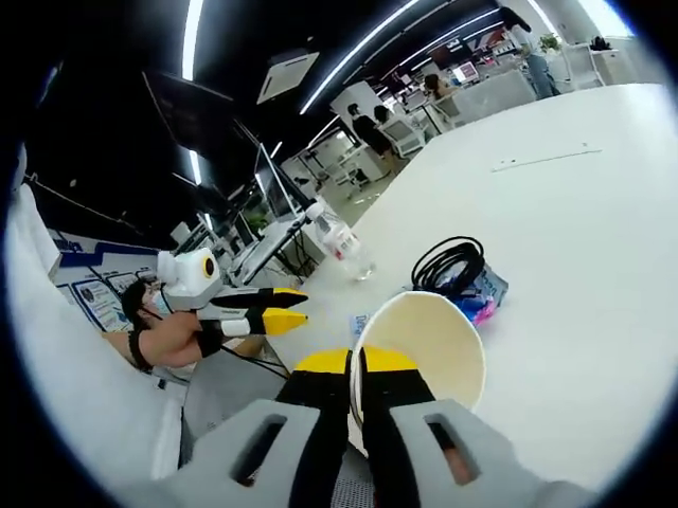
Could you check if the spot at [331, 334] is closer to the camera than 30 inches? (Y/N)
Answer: Y
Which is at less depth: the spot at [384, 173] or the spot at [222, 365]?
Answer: The spot at [222, 365]
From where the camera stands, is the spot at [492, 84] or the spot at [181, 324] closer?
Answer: The spot at [181, 324]
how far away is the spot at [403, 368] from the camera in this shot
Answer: 3.1 inches
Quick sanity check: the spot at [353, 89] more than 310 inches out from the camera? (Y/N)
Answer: N
